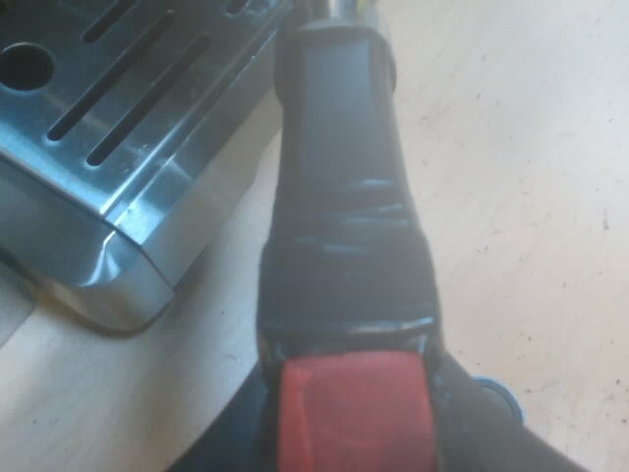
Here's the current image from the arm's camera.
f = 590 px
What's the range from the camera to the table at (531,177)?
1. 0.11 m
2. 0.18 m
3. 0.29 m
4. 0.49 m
3
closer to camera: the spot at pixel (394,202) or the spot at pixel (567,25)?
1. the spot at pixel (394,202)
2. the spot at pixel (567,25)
1
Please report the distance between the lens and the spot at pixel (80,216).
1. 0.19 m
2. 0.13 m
1
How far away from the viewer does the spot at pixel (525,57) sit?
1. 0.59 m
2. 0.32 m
2
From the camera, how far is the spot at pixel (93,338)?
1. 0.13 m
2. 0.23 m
2
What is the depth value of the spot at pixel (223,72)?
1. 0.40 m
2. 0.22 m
2
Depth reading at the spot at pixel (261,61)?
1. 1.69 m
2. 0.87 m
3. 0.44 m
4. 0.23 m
4
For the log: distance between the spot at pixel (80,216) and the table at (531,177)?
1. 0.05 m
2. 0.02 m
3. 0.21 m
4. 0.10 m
3
